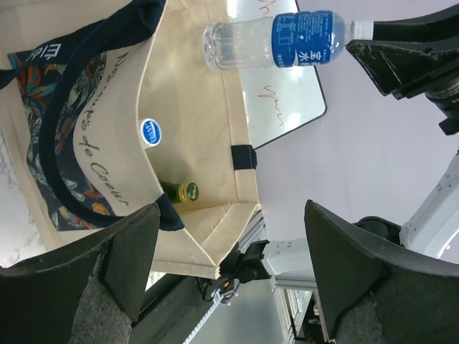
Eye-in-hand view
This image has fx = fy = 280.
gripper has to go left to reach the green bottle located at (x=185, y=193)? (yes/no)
yes
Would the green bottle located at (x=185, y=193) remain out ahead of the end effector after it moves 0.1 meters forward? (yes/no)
yes
